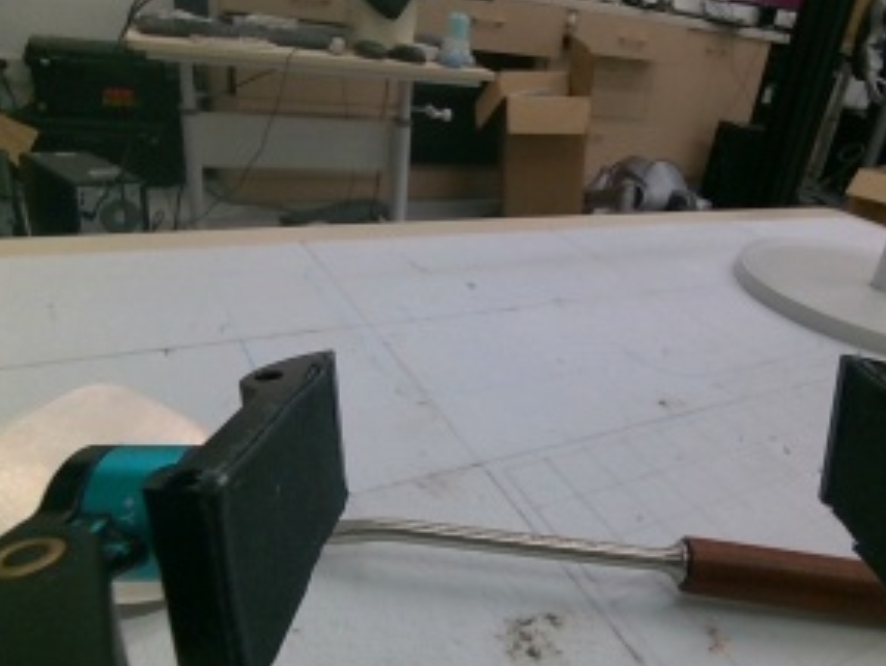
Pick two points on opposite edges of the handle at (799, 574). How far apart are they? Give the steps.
Actual size ≈ 1.6 cm
Edge pixels: (794, 608), (803, 555)
Size in pixels = sqrt((803 - 794)^2 + (608 - 555)^2) = 54 px
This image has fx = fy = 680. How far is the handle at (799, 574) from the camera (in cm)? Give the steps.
Depth = focal length * actual size / size in pixels = 680 * 1.6 / 54 = 20.1 cm
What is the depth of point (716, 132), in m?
3.402
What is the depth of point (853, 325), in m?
0.420
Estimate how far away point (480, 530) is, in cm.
20.9
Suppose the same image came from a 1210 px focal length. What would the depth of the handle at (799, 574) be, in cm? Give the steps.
Depth = focal length * actual size / size in pixels = 1210 * 1.6 / 54 = 35.9 cm
